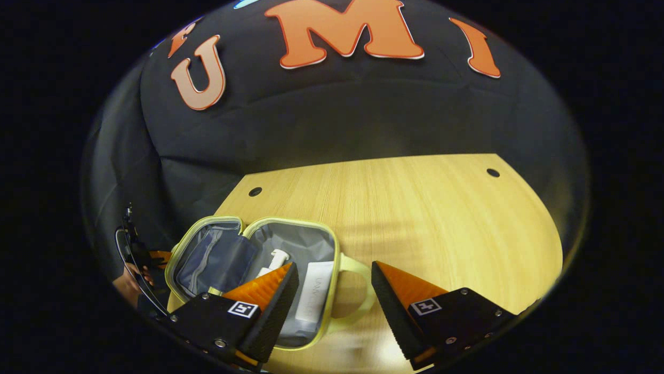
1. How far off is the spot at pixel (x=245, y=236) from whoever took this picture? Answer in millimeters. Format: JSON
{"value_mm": 314}
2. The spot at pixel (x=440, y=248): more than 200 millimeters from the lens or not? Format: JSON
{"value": true}
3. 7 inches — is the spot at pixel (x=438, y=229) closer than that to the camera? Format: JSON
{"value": false}
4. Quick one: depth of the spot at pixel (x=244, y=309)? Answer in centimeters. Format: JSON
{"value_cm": 6}
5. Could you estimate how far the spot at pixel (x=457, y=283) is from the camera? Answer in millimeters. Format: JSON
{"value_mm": 199}
